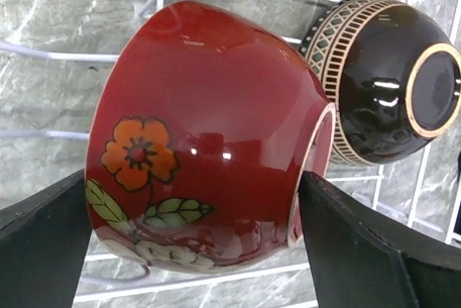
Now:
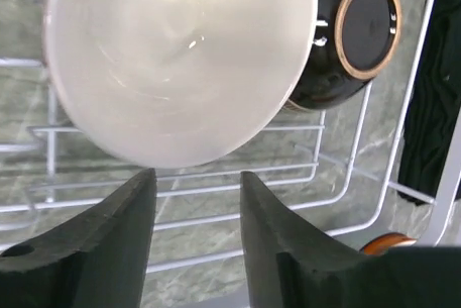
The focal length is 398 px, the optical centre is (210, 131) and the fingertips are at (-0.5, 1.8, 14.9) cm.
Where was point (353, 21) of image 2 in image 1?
[421, 85]
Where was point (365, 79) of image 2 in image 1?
[431, 137]
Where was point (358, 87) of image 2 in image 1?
[422, 144]
